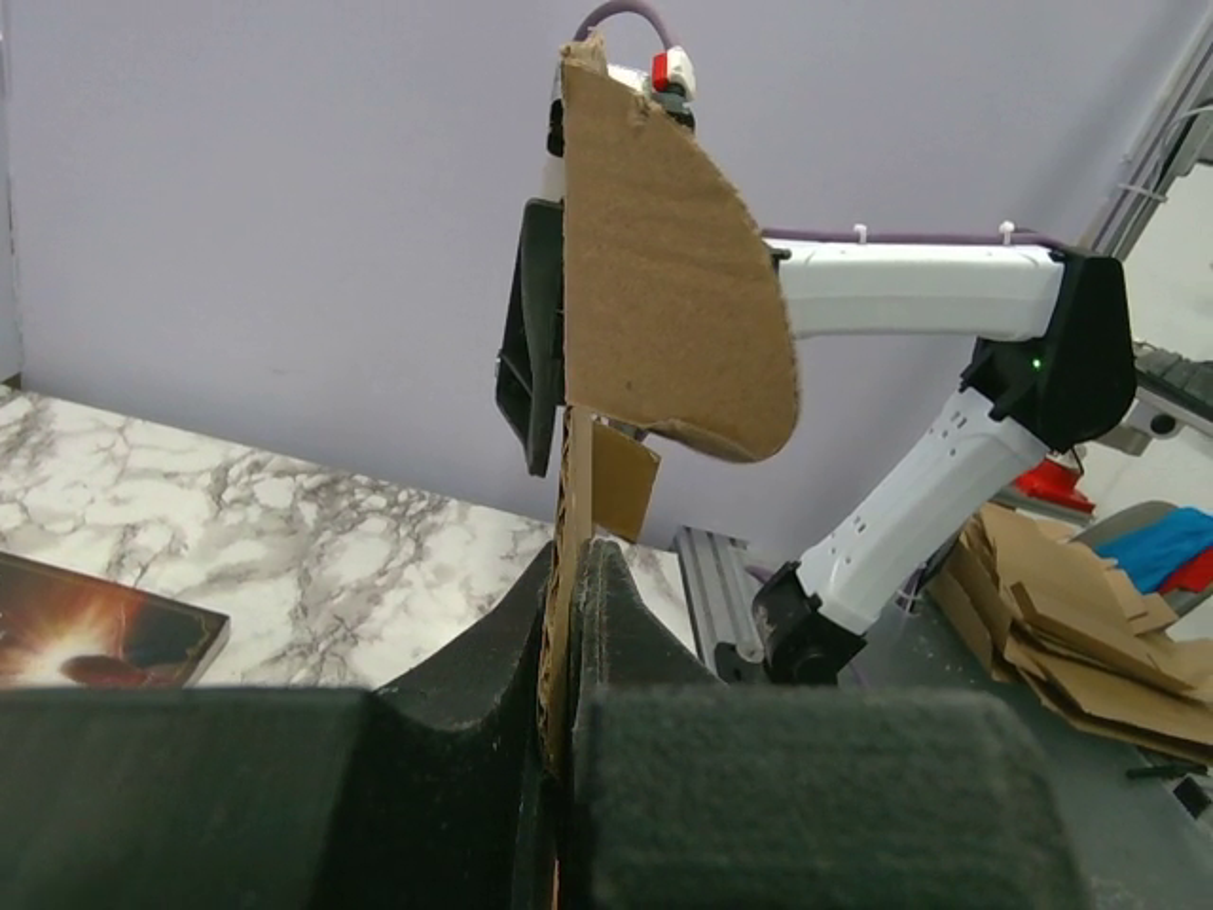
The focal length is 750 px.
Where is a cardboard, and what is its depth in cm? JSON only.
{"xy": [679, 351], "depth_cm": 11.7}
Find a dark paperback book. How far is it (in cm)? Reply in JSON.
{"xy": [72, 630], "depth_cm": 50.0}
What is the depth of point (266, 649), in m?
0.560
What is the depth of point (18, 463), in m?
0.650
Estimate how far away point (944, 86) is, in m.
0.674
